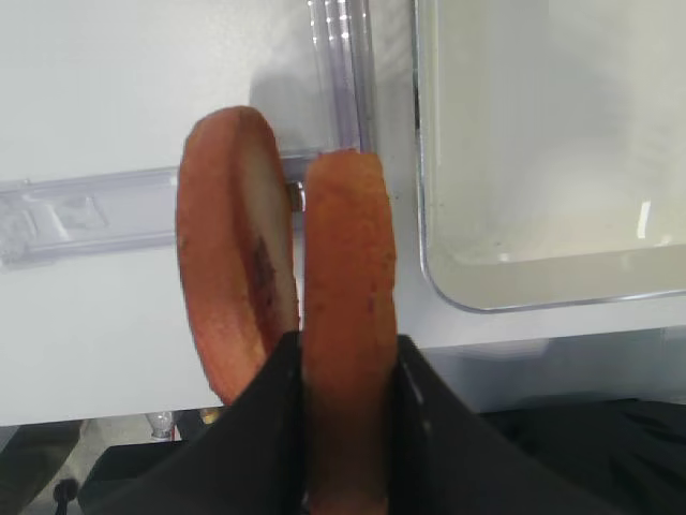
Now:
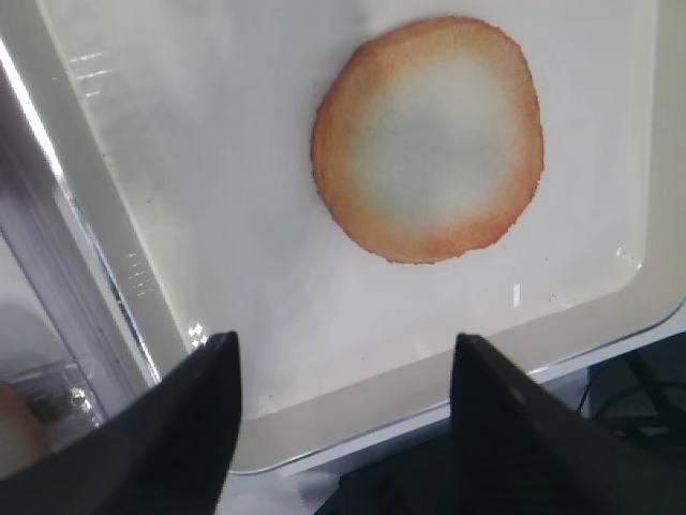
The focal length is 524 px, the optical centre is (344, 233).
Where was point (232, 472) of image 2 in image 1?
[452, 304]
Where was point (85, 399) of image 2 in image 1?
hidden
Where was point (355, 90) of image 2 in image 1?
out of view
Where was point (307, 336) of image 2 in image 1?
[557, 184]
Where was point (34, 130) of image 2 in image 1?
out of view
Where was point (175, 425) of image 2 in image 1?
on the gripper
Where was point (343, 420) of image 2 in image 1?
[577, 283]
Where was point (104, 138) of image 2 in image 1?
out of view
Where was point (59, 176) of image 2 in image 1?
out of view
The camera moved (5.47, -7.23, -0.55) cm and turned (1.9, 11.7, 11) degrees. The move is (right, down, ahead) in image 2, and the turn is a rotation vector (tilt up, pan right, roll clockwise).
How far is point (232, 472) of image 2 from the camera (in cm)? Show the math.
In image 1: (452, 304)
Lens distortion: small
Without the rotation = (452, 304) rotated by (-1.9, -11.7, -11) degrees = (357, 308)
Shift in y = 308 - 472 = -164 px
Pixels from centre = 308 - 233 = 75 px
Depth = (focal length * move down - pixels from centre * move ahead) / shift = (524 * (-7.23) - 75 * (-0.55)) / (-164) = (-3788.52 - (-41.25)) / (-164) = -3747.27 / (-164) = 22.8 cm
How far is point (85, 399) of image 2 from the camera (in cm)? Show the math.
In image 1: hidden, so can't triangulate
Estimated depth ≈ 22.1 cm
